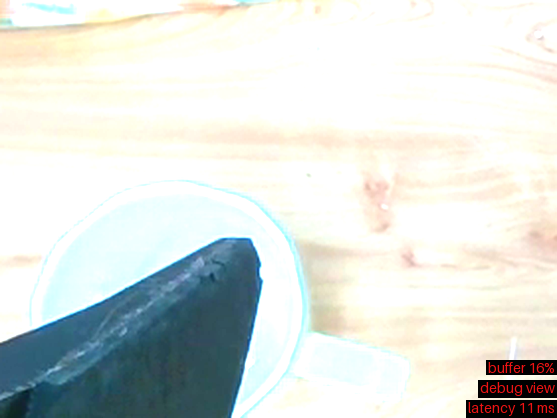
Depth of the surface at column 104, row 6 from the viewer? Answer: 40.9 centimeters
